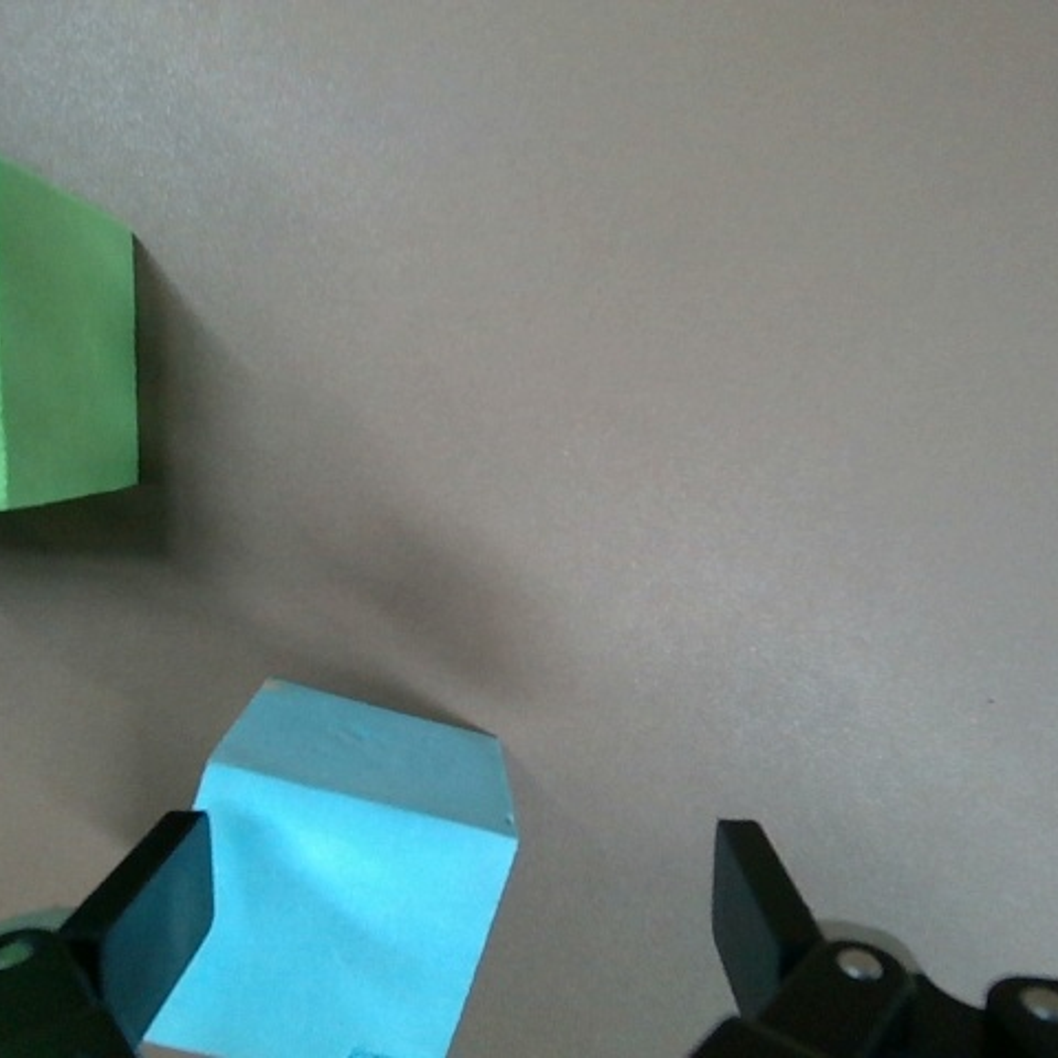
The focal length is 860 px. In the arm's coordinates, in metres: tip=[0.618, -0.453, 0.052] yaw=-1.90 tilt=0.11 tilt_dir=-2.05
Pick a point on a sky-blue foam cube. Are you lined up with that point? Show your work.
Sky-blue foam cube: at (360, 882)
Going straight down, the gripper lands at: (464, 861)
Offset right in the image ≈ -0.021 m
Offset up in the image ≈ -0.002 m
Image right, in the arm's axes = (cos(yaw), sin(yaw)) = (cos(-1.90), sin(-1.90)) = (-0.323, -0.946)
Image up, in the arm's axes = (-sin(yaw), cos(yaw)) = (0.946, -0.323)
Move = offset right * image right + offset up * image up = -0.021 * (-0.323, -0.946) + (-0.002) * (0.946, -0.323) = (0.005, 0.021) m
Target = tip + move = (0.618, -0.453) + (0.005, 0.021) = (0.623, -0.432) m
Length of the move = sqrt(0.005^2 + 0.021^2) = 0.022 m
Lined up (within 0.02 m)? 0.022 >= 0.02, so no
